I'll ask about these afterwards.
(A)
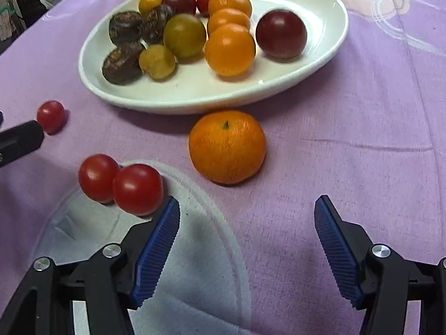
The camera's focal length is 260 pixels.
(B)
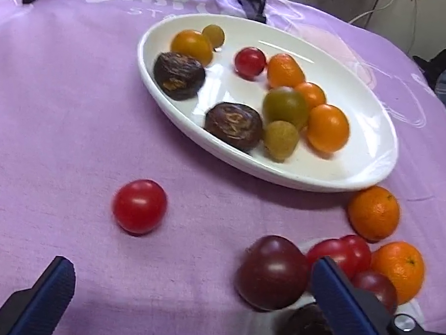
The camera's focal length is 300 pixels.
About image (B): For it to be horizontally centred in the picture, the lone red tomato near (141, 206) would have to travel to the right.
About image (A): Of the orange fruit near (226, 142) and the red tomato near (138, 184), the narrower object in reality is the red tomato.
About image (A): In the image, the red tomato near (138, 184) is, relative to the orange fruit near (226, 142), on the left.
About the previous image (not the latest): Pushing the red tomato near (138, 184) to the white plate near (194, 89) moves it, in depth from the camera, farther
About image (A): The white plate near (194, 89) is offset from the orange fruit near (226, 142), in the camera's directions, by 30 millimeters left, 38 millimeters up and 57 millimeters forward.
